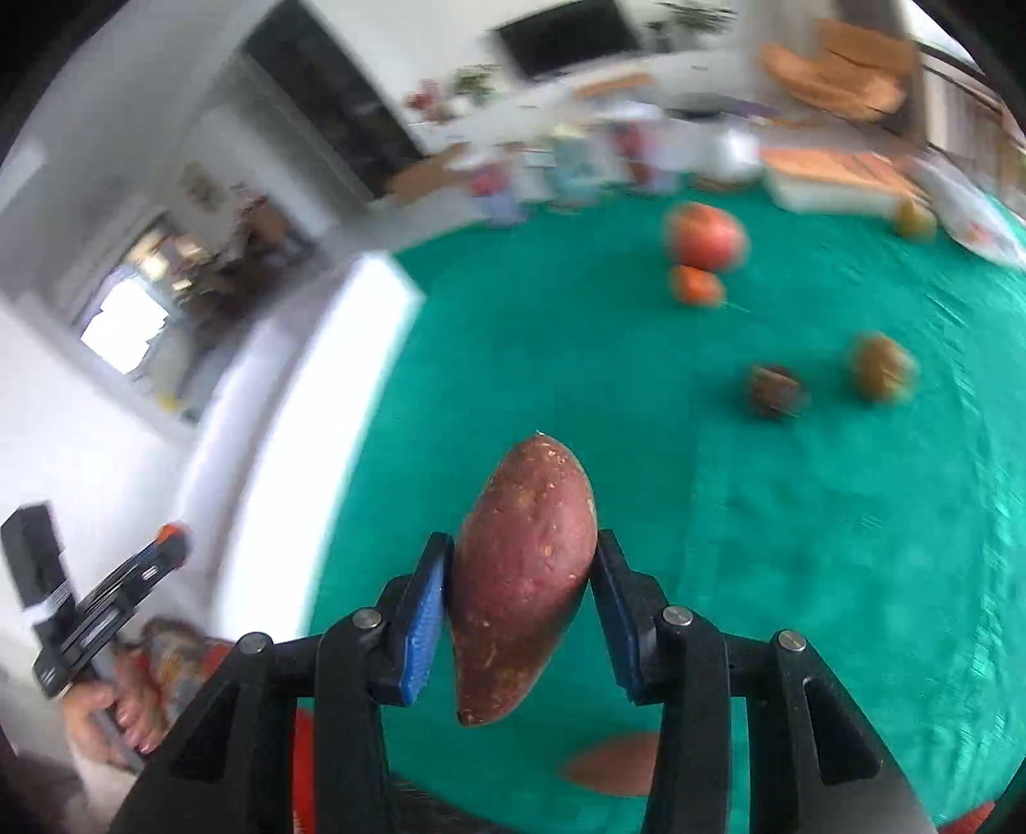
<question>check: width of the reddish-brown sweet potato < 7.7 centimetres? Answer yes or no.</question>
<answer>Yes.</answer>
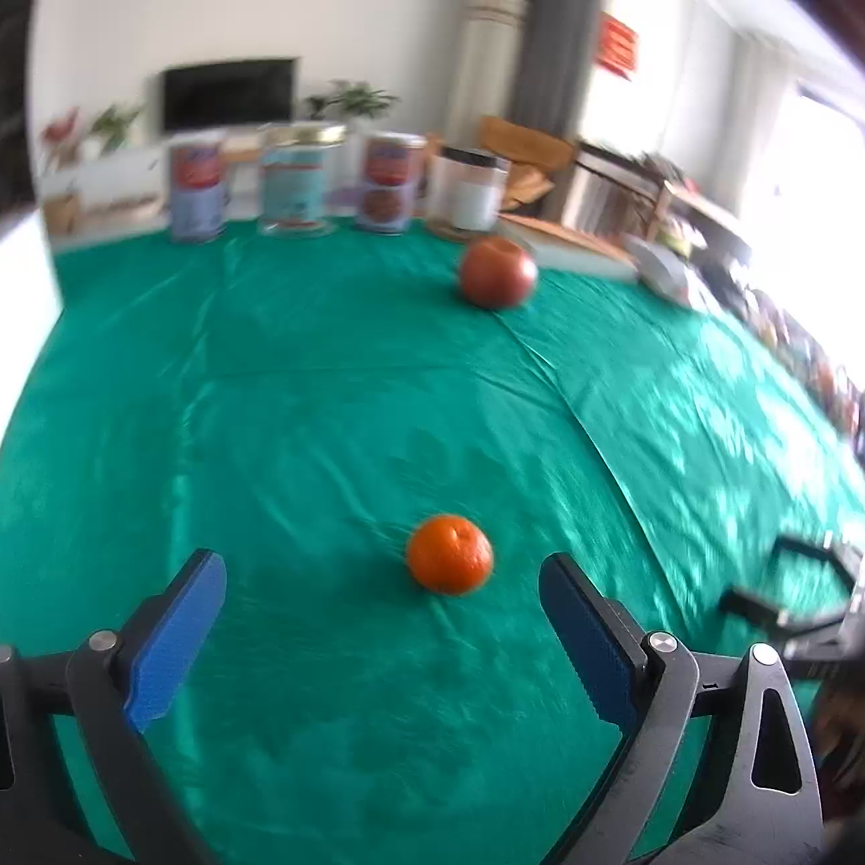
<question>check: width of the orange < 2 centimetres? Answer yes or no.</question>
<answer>No.</answer>
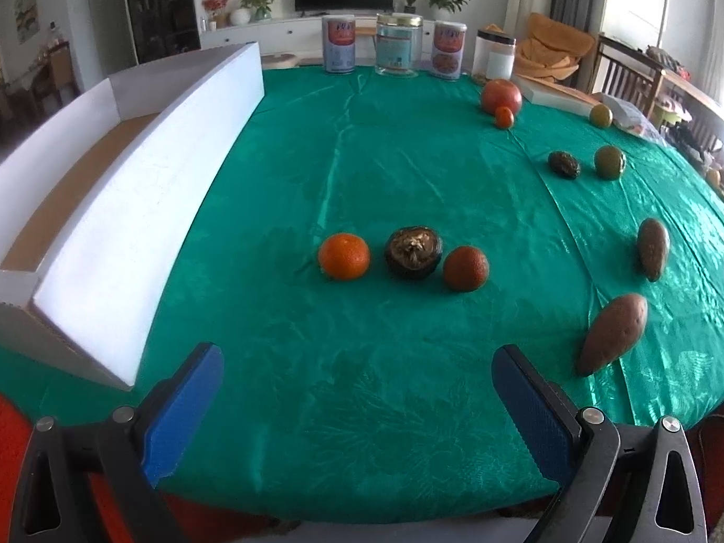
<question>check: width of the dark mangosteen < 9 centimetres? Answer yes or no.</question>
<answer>Yes.</answer>
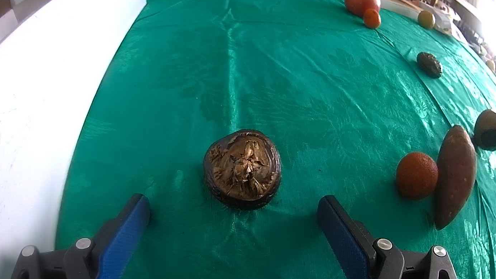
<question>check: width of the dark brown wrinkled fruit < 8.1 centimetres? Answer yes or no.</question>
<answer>Yes.</answer>
